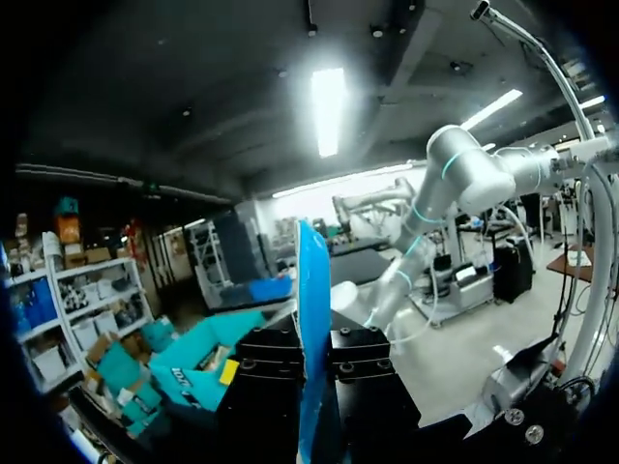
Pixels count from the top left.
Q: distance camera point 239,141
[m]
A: The estimated depth of point 239,141 from the camera is 3.40 m.
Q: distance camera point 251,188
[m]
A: The estimated depth of point 251,188 from the camera is 5.17 m.
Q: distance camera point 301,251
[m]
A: The estimated depth of point 301,251 from the camera is 0.09 m.
